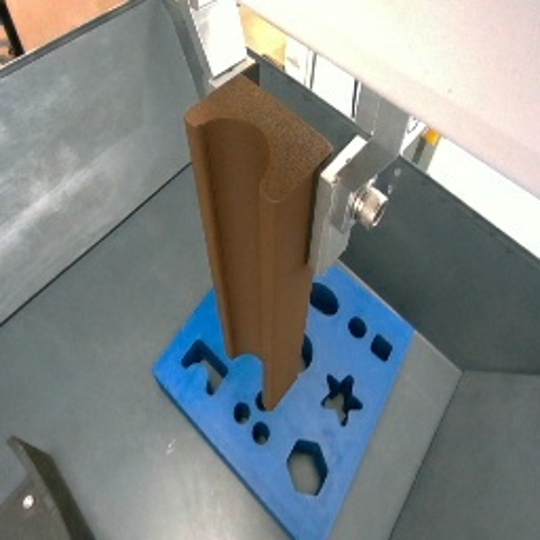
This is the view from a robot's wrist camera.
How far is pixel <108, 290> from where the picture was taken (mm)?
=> The camera is 479 millimeters from pixel <108, 290>.
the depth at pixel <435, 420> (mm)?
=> It's roughly 412 millimeters from the lens.
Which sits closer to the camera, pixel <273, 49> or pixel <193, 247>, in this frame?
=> Pixel <193, 247> sits closer.
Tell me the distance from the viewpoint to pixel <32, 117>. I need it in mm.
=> Close to 464 millimeters.
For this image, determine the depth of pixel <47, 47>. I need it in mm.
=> 475 millimeters, roughly.
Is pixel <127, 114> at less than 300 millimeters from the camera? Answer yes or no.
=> No
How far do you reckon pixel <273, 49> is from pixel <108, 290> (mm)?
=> roughly 974 millimeters
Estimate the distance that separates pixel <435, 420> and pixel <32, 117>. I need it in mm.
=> Just about 628 millimeters.
